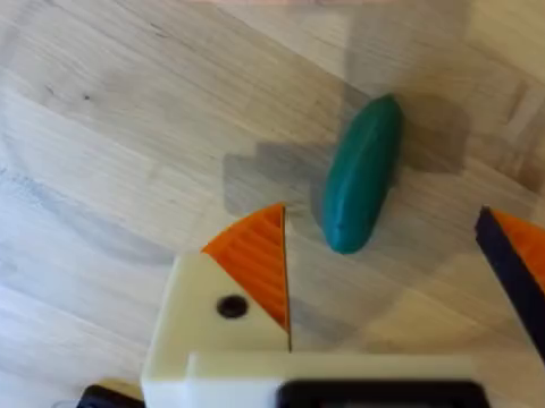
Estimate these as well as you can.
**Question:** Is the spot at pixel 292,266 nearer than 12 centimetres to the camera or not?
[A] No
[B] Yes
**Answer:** A

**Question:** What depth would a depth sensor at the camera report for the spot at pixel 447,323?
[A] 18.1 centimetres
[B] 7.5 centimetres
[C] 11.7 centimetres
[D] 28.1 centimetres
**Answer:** D

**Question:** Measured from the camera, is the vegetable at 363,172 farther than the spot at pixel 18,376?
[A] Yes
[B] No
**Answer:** B

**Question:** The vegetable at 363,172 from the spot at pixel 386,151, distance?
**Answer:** 1.5 centimetres.

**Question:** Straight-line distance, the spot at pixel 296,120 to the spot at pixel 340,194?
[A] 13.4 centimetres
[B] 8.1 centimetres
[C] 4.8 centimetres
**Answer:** C

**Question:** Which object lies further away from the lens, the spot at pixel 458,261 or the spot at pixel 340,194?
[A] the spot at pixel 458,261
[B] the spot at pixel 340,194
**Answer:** A

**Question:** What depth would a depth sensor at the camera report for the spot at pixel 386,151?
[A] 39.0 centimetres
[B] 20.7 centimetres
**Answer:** B

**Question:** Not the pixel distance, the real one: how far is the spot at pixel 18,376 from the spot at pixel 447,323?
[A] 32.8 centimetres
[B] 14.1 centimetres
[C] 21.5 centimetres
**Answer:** A

